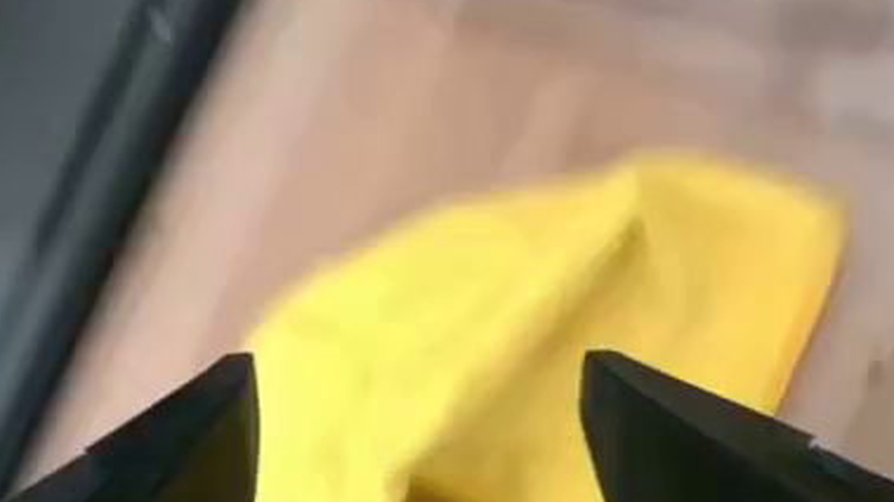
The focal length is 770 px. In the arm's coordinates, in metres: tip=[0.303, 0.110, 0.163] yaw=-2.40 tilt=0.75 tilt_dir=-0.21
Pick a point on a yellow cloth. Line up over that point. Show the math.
Yellow cloth: pixel (661, 260)
Spot straight below the gripper: (625, 426)
Error right in the image ≈ 0.021 m
Error up in the image ≈ 0.049 m
Image right, in the arm's axes = (cos(yaw), sin(yaw)) = (cos(-2.40), sin(-2.40)) = (-0.737, -0.675)
Image up, in the arm's axes = (-sin(yaw), cos(yaw)) = (0.675, -0.737)
Move = error right × image right + error up × image up = 0.021 × (-0.737, -0.675) + 0.049 × (0.675, -0.737) = (0.018, -0.050) m
Goal = tip + move = (0.303, 0.110) + (0.018, -0.050) = (0.321, 0.060) m
Length of the move = √(0.018² + (-0.050)²) = 0.053 m
Already lined up (within 0.02 m)? 0.053 ≥ 0.02, so no
